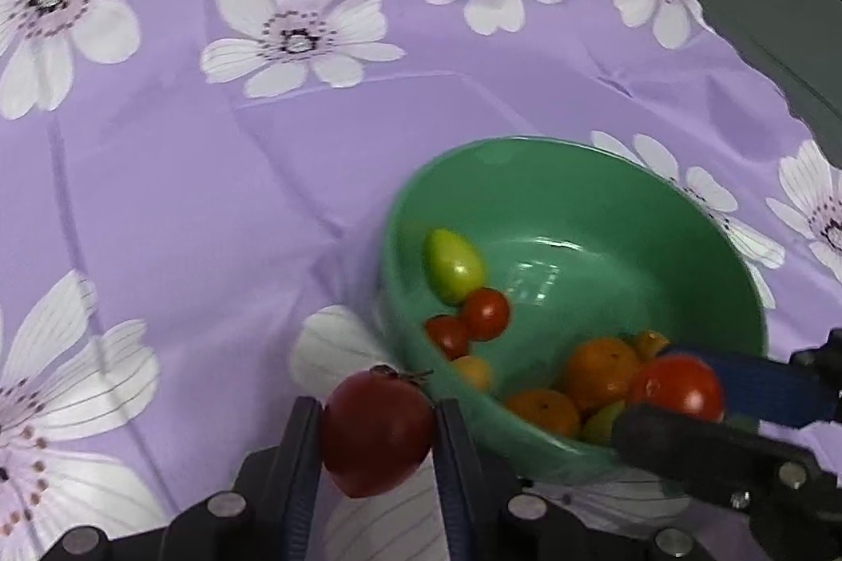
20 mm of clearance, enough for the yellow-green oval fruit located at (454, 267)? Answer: no
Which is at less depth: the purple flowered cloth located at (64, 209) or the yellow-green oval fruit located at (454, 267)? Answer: the yellow-green oval fruit
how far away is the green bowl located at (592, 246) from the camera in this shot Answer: approximately 311 mm
